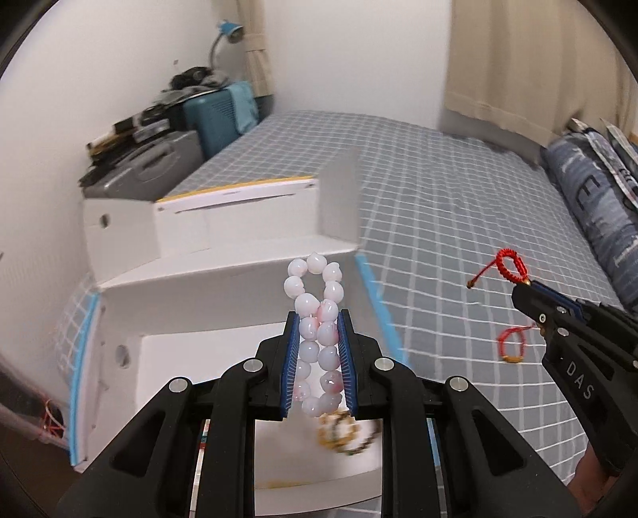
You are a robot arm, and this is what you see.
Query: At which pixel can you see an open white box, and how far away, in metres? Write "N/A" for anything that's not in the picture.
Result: (223,291), 0.268 meters
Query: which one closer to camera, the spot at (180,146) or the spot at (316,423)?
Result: When the spot at (180,146) and the spot at (316,423) are compared by distance to the camera, the closer is the spot at (316,423).
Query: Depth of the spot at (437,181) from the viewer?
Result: The estimated depth of the spot at (437,181) from the camera is 0.678 meters.
